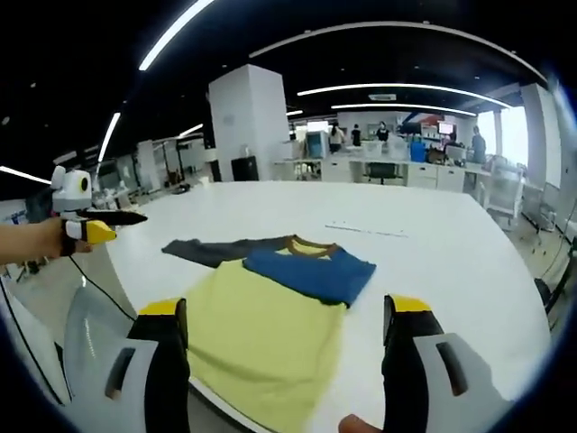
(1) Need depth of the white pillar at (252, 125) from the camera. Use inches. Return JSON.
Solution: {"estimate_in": 111.0}
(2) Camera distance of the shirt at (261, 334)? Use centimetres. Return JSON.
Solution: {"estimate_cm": 27.3}
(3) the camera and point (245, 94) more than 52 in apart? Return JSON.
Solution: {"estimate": true}
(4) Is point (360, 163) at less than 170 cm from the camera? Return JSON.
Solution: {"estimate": false}
